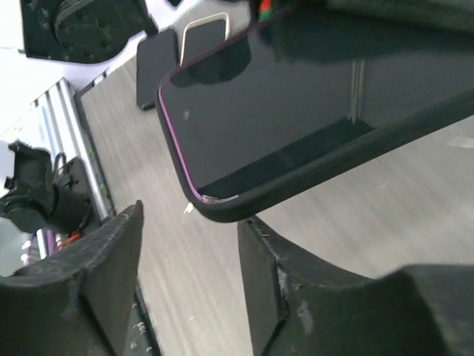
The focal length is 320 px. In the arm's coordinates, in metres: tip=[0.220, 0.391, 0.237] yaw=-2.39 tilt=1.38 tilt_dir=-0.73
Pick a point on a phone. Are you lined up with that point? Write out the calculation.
Phone: pixel (207, 31)
Going straight down, the gripper lands at: (279, 285)
Gap right in the picture ≈ -0.061 m
Gap up in the picture ≈ 0.376 m
Picture right, in the arm's axes = (cos(yaw), sin(yaw)) = (cos(-2.39), sin(-2.39)) = (-0.731, -0.683)
Picture up, in the arm's axes = (-sin(yaw), cos(yaw)) = (0.683, -0.731)
Move = gap right · picture right + gap up · picture up = -0.061 · (-0.731, -0.683) + 0.376 · (0.683, -0.731) = (0.301, -0.233) m
New position = tip + move = (0.220, 0.391) + (0.301, -0.233) = (0.521, 0.158) m
Length of the move = √(0.301² + (-0.233)²) = 0.381 m
Lined up (within 0.02 m)? 0.381 ≥ 0.02, so no
